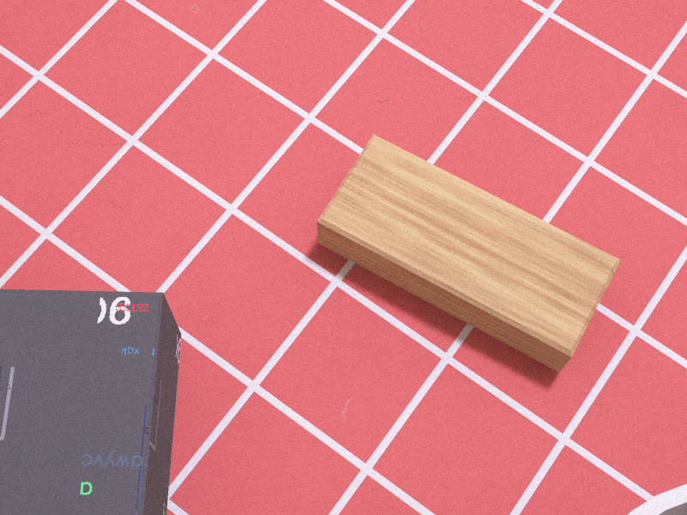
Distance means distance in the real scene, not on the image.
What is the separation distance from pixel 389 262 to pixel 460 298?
23 millimetres

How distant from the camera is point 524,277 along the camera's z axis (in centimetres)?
29.3

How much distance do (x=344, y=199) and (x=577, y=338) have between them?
0.078 metres

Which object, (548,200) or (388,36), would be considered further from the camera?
(388,36)

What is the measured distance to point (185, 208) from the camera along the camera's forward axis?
0.320m

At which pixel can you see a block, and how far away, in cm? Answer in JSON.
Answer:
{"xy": [467, 251], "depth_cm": 29.6}

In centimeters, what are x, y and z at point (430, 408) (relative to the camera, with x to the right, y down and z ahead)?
(2.5, 4.4, 29.7)

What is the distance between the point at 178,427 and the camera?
0.294m

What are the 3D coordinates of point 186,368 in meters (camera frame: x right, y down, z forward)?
(-0.046, 0.033, 0.300)

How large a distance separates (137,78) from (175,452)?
126 millimetres

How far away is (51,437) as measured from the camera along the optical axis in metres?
0.255

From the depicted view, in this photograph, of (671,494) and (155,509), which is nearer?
(671,494)

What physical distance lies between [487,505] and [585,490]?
0.028m

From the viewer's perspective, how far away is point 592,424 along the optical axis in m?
0.296

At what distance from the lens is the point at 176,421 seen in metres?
0.294

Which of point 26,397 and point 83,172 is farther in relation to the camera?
point 83,172

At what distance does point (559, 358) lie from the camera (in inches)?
11.45

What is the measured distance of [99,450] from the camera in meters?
0.254
